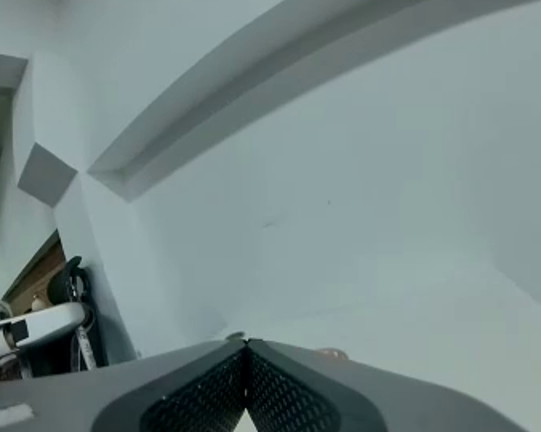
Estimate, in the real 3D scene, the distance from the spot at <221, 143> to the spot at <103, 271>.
0.625 metres
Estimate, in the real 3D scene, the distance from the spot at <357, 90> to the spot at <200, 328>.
0.918 metres
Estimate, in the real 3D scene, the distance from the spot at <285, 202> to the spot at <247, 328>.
0.408 metres
